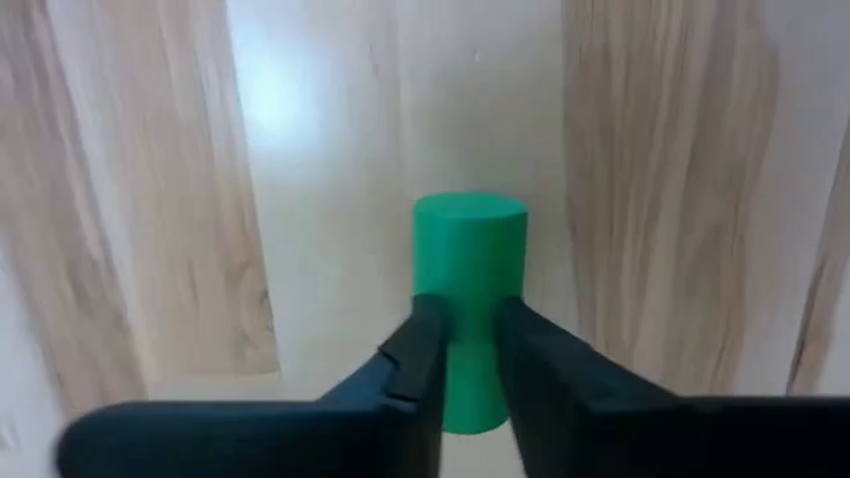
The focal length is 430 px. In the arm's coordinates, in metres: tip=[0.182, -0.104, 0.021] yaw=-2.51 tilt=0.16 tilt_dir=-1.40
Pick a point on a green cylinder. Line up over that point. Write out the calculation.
Green cylinder: pixel (470, 225)
Spot straight below the gripper: (469, 317)
Offset right in the image ≈ -0.001 m
Offset up in the image ≈ 0.026 m
Image right, in the arm's axes = (cos(yaw), sin(yaw)) = (cos(-2.51), sin(-2.51)) = (-0.807, -0.590)
Image up, in the arm's axes = (-sin(yaw), cos(yaw)) = (0.590, -0.807)
Move = offset right × image right + offset up × image up = -0.001 × (-0.807, -0.590) + 0.026 × (0.590, -0.807) = (0.016, -0.020) m
New position = tip + move = (0.182, -0.104) + (0.016, -0.020) = (0.198, -0.124) m
Length of the move = √(0.016² + (-0.020)²) = 0.026 m
Lined up to begin with (within 0.02 m)? 0.026 ≥ 0.02, so no
